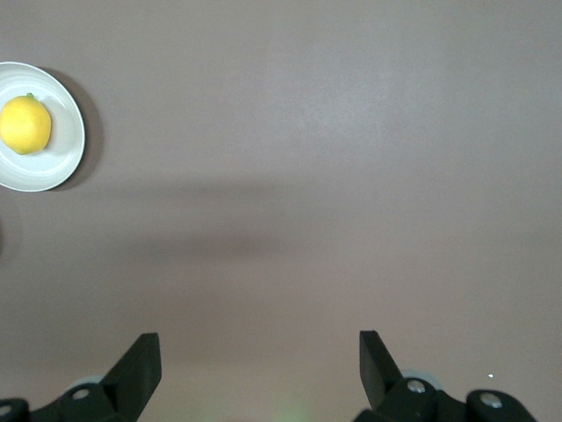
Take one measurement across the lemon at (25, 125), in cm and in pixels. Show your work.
Actual size ≈ 8.7 cm
Edge pixels: (25, 95), (25, 154)
Size in pixels = 154 - 95 = 59 px
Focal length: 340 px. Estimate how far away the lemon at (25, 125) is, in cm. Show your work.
Distance from the camera = focal length · actual size / size in pixels = 340 · 8.7 / 59 = 50.1 cm
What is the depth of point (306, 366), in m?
0.631
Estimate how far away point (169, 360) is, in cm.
63.2
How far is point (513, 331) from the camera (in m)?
0.611
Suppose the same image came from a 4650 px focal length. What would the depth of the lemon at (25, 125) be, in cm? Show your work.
Distance from the camera = focal length · actual size / size in pixels = 4650 · 8.7 / 59 = 685.7 cm
